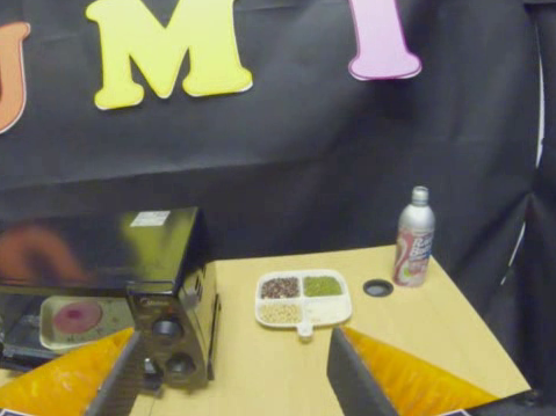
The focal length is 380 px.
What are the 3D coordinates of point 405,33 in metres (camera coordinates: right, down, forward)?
(0.302, -0.439, 0.717)

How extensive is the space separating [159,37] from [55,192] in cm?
50.1

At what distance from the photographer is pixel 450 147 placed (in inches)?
32.16

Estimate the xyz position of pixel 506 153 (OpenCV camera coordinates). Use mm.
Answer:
(594, -147, 813)

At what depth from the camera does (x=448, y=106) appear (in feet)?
2.559

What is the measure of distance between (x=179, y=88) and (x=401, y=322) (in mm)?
683

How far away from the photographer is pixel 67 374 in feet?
0.330

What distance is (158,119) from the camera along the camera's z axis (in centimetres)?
77.0

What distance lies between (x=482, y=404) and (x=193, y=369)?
1.395 feet

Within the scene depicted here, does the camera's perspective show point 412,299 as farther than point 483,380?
Yes

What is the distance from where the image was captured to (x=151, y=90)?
74.9 cm

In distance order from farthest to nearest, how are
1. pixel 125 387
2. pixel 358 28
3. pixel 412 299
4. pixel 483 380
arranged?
1. pixel 358 28
2. pixel 412 299
3. pixel 483 380
4. pixel 125 387

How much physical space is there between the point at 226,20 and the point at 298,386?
2.605ft

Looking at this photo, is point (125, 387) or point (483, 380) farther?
point (483, 380)

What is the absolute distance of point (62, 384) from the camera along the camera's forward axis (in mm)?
94

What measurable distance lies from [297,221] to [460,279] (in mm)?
525

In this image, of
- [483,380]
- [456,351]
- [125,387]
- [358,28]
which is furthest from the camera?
[358,28]

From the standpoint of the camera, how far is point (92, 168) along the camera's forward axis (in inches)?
31.25

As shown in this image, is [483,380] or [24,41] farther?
[24,41]

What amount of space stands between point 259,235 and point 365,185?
0.282 metres

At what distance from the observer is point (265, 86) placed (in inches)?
29.96

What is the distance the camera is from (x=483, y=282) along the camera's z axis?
3.148ft

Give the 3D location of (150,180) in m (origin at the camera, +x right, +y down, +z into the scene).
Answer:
(-0.292, -0.071, 0.815)
